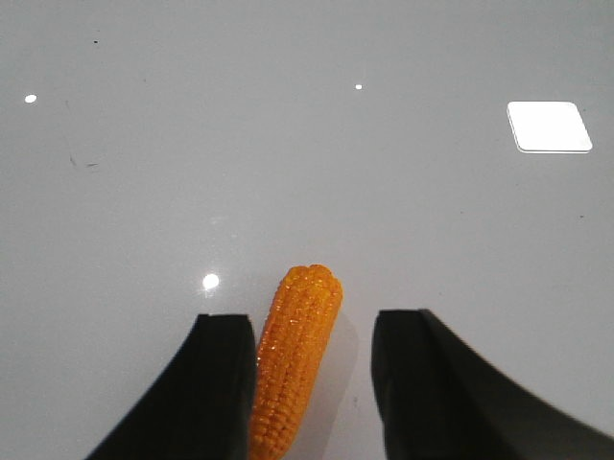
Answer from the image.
Estimate the distance that separates pixel (567, 433) and pixel (93, 307). I need it in cm.
36.5 centimeters
What depth does the camera see pixel (93, 307) at (cm)?
37.1 centimeters
How far back from the lens is pixel (545, 273) (cm)?
37.9 centimeters
Distance of pixel (567, 433) from camera < 4 centimeters? Write 1 for yes and 0 for no.
0
